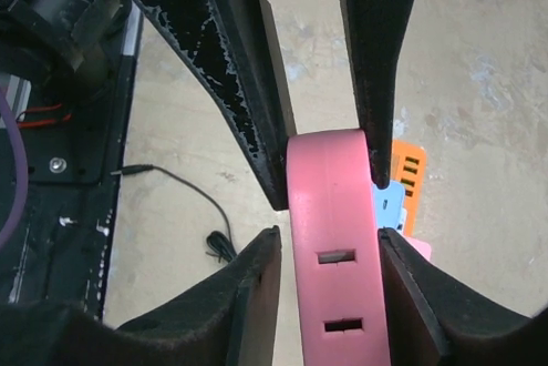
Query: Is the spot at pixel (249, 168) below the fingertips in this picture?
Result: no
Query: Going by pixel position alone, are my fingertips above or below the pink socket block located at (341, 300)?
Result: above
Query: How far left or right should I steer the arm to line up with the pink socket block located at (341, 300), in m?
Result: right 0.003 m
